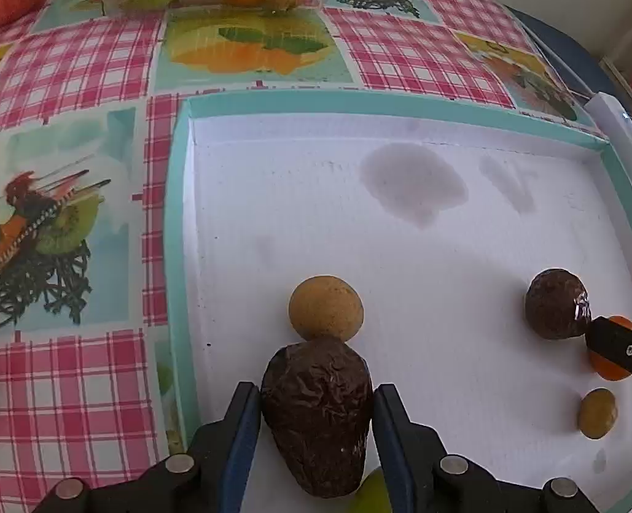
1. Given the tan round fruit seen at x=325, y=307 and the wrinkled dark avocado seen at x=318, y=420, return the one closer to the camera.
The wrinkled dark avocado.
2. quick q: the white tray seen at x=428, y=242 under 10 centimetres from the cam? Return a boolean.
False
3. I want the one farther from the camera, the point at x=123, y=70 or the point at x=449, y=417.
The point at x=123, y=70.
